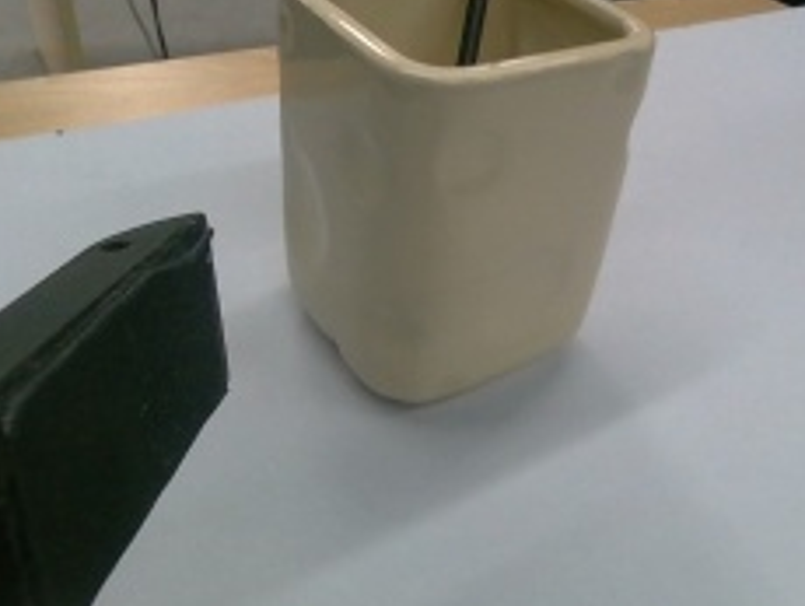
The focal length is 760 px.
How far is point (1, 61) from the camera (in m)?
1.816
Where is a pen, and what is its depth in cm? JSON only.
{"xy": [470, 36], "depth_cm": 22.0}
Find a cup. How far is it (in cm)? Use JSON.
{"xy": [453, 166], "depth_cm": 17.1}
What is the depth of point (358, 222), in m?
0.188
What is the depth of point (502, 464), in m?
0.214
